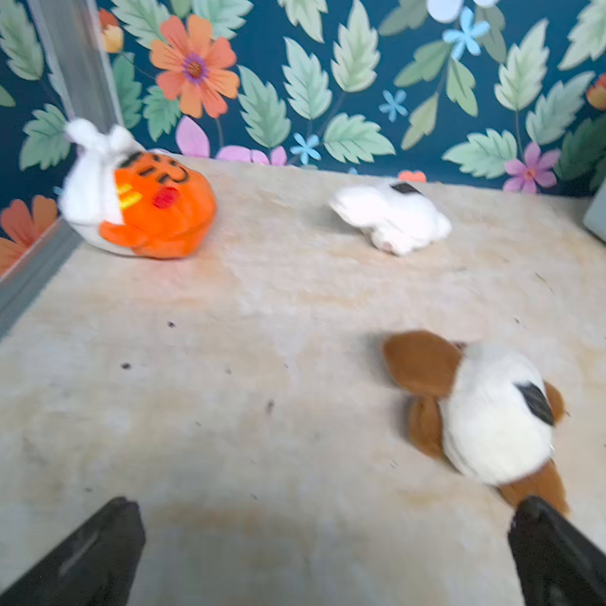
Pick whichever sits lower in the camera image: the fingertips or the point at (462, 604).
the point at (462, 604)

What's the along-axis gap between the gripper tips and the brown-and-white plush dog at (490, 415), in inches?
around 3in

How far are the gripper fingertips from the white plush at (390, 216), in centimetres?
around 23cm

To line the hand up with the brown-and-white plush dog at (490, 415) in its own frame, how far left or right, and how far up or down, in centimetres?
right by 7cm, then down by 4cm

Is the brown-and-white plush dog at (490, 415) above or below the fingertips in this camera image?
above

